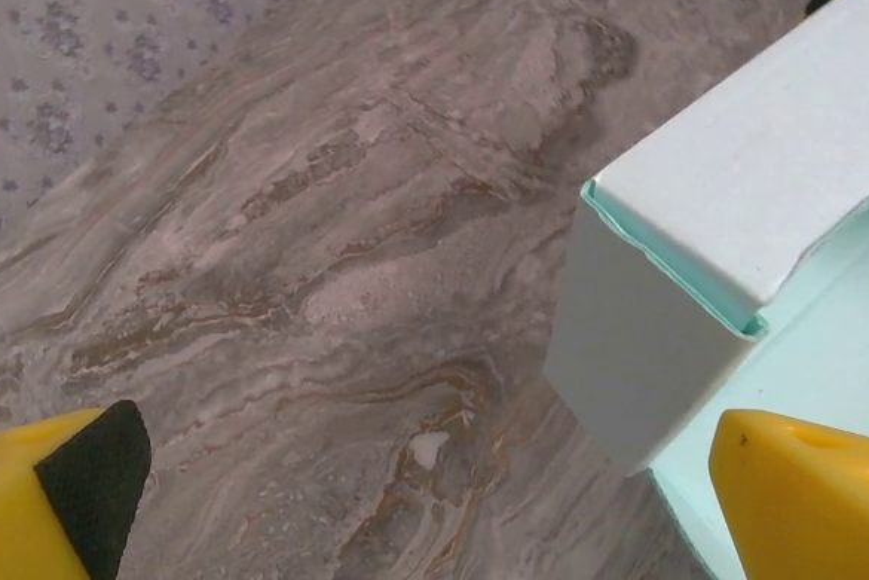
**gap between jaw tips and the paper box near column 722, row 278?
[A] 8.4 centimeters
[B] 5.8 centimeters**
[B]

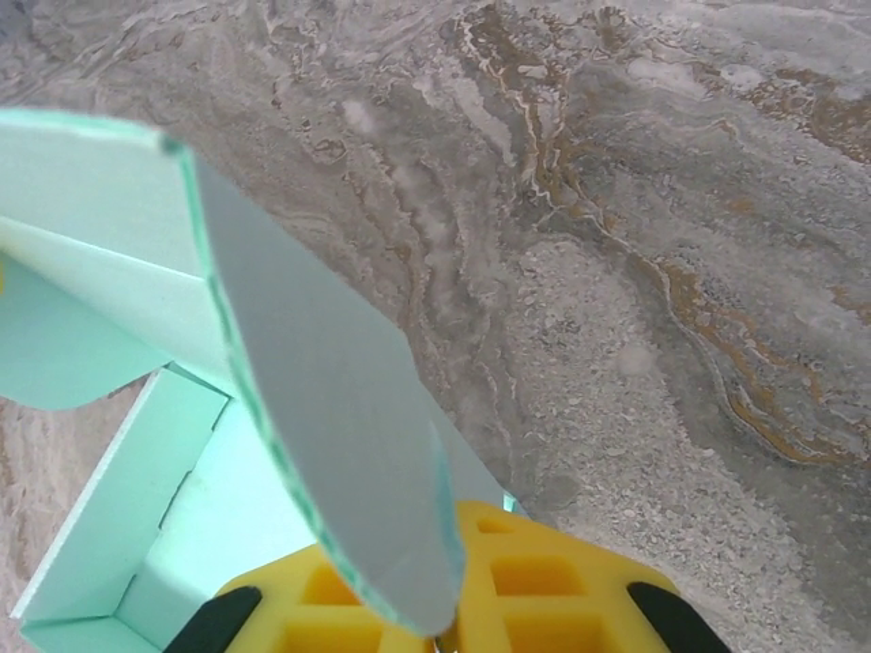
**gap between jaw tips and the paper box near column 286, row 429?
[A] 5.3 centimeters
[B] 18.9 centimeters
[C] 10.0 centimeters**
[A]

